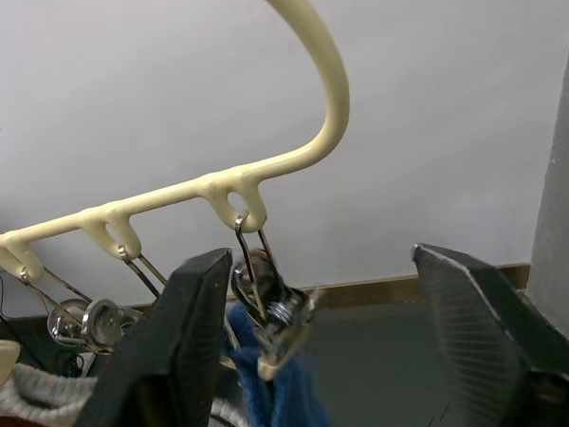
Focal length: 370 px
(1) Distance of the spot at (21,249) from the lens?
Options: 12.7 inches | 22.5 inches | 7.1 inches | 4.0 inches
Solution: 7.1 inches
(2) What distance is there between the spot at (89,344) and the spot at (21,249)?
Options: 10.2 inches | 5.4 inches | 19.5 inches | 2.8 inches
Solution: 2.8 inches
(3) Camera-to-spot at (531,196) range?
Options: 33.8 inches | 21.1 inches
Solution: 33.8 inches
